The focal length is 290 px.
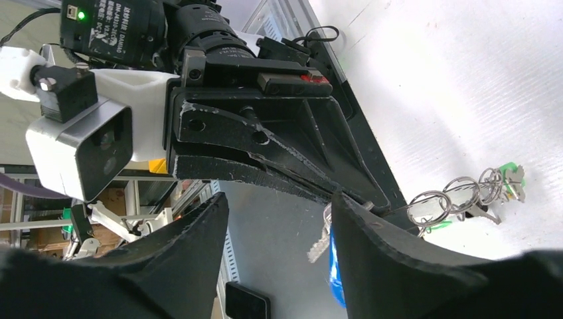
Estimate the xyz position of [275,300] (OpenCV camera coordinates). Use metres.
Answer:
(-0.014, 0.285, 0.587)

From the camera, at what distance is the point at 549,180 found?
0.29 meters

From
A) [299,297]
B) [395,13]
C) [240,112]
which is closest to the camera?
[240,112]

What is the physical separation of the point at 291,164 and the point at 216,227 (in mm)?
60

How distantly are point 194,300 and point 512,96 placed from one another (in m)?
0.38

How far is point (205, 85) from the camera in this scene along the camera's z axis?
6.18 inches

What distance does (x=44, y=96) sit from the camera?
0.384 ft

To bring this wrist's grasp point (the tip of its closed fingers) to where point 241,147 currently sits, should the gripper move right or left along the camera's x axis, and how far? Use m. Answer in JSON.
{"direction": "left", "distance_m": 0.021}

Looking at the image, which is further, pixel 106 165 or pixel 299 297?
pixel 299 297

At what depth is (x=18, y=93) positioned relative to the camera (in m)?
0.12

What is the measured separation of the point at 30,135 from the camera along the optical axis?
0.397 feet

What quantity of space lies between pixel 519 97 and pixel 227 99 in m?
0.33

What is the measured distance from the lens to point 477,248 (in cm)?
33.0

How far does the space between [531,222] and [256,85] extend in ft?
1.05

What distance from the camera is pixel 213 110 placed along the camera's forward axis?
143 millimetres

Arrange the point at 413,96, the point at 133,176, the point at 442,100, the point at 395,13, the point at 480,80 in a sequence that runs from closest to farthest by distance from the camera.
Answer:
the point at 480,80 < the point at 442,100 < the point at 413,96 < the point at 395,13 < the point at 133,176

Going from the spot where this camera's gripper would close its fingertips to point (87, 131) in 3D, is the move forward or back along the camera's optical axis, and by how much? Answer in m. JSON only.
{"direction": "back", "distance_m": 0.023}

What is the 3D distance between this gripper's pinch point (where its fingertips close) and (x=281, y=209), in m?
0.45

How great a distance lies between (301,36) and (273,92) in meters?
0.44

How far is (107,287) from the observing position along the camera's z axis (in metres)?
0.05

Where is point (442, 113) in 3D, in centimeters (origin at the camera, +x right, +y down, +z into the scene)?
(20.7, -6.2, 36.7)

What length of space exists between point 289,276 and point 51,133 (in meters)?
0.51

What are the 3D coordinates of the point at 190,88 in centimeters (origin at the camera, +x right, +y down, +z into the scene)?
(-4.7, -3.8, 14.8)

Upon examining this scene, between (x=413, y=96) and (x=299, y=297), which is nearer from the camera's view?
(x=413, y=96)

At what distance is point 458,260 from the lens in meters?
0.06

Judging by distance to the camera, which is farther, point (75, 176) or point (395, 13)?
point (395, 13)

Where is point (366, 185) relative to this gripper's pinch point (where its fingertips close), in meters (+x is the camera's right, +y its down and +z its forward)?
(0.050, -0.004, 0.016)
